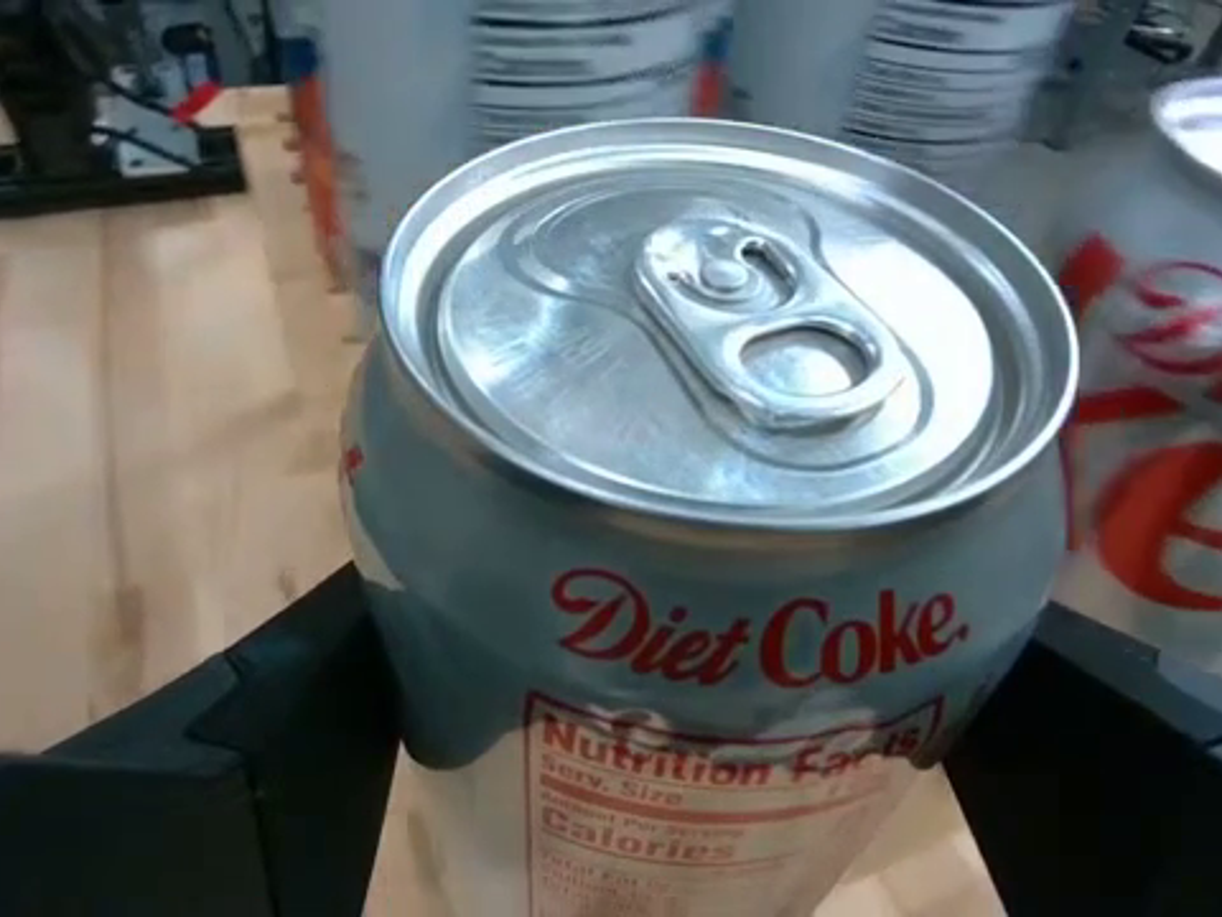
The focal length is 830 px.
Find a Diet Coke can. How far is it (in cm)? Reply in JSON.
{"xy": [716, 485], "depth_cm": 6.0}
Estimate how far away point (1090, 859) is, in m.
0.071
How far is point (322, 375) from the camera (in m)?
0.241
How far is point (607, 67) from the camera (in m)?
0.104
